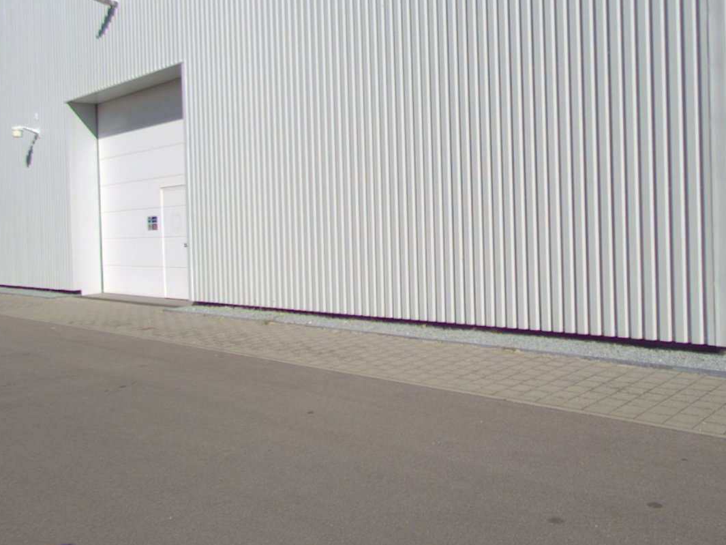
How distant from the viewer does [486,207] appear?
7.89 metres

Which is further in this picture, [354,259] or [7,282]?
[7,282]

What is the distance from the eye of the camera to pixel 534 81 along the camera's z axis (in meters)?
7.29

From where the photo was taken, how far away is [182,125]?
45.1ft

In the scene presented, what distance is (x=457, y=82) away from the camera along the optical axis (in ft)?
26.2

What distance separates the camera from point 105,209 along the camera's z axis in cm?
1637

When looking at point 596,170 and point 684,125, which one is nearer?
point 684,125

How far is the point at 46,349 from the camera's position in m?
9.19

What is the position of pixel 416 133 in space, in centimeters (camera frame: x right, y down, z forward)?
(70, -172, 853)

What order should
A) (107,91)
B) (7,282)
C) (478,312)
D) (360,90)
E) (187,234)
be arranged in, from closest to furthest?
(478,312) < (360,90) < (187,234) < (107,91) < (7,282)

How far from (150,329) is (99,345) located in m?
1.30

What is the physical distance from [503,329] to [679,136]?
2.92 m

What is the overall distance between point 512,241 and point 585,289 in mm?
1028

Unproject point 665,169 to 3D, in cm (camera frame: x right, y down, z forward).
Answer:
(292, -96, 631)

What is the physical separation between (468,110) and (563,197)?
161 cm

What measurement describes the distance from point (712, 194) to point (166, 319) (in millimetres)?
8376

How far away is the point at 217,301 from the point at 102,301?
4196 millimetres

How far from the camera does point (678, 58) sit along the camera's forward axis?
20.2 feet

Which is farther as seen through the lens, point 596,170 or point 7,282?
point 7,282

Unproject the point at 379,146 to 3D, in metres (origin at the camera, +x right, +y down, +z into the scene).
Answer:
(0.23, -1.63, 9.01)

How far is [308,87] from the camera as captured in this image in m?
9.93

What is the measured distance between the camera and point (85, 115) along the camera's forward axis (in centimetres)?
1627

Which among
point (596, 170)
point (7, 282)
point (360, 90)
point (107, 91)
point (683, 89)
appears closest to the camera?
point (683, 89)
